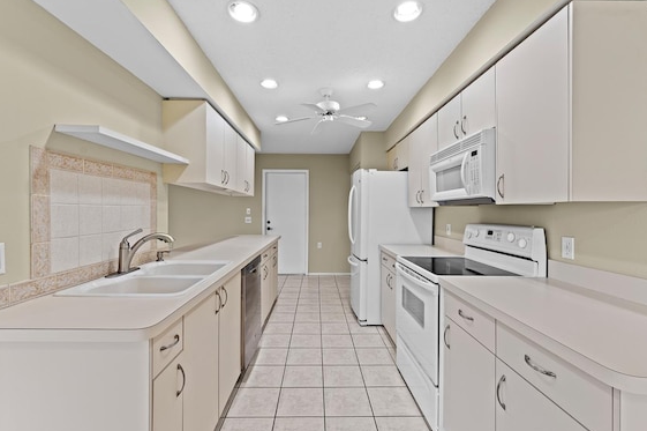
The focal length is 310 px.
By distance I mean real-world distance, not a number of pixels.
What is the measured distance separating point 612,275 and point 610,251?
0.34ft

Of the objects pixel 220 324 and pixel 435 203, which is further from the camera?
pixel 435 203

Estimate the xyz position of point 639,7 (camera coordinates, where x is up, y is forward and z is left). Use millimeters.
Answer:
(823, 1214, -1250)

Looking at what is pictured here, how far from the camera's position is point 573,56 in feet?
4.00

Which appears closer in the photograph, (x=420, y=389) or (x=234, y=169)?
(x=420, y=389)

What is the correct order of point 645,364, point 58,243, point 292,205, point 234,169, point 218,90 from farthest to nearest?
point 292,205 > point 234,169 > point 218,90 > point 58,243 > point 645,364

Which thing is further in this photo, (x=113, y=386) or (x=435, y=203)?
(x=435, y=203)

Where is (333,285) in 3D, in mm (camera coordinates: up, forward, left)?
(-1210, 5331, -176)

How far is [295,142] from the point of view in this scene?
5152 millimetres

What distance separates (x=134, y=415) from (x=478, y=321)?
1.38m

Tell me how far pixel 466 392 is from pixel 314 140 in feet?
13.6

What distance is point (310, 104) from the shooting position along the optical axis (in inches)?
110

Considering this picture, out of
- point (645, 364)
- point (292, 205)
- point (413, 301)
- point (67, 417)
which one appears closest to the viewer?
point (645, 364)

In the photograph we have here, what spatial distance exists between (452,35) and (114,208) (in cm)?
242

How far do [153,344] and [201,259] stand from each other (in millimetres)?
1368

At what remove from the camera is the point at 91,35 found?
1.53 metres

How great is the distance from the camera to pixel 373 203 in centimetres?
346

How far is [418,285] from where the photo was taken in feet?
6.71

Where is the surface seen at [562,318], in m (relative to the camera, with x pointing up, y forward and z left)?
(-0.36, 1.10, -0.85)

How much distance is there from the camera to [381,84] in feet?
9.23

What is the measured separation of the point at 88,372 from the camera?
3.30ft

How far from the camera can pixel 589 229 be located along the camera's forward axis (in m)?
1.47

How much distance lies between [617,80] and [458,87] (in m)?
1.02
